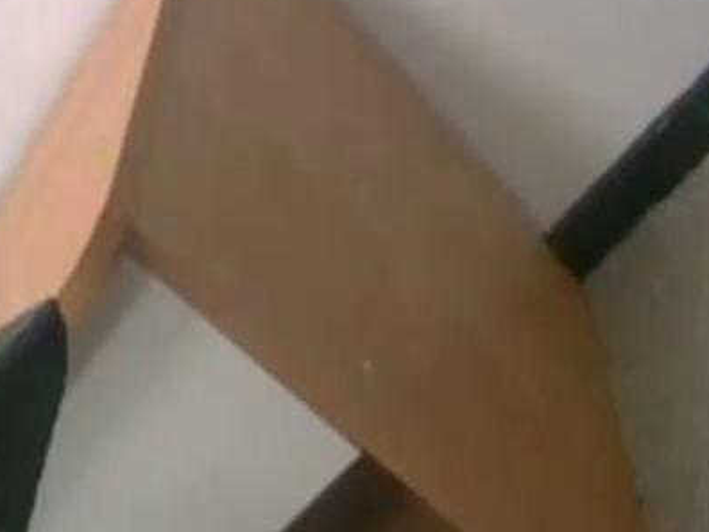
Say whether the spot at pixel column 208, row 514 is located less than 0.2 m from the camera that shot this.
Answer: no
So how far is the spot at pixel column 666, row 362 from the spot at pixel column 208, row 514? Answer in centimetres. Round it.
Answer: Close to 40 cm.
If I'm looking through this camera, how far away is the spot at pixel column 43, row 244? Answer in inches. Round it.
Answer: 19 in or so.
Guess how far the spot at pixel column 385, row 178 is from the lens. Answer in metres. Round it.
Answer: Somewhere near 0.60 m.
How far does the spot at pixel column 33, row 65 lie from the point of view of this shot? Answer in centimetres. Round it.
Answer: Looks like 71 cm.
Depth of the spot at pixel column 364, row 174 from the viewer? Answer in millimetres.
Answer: Somewhere near 578 mm.
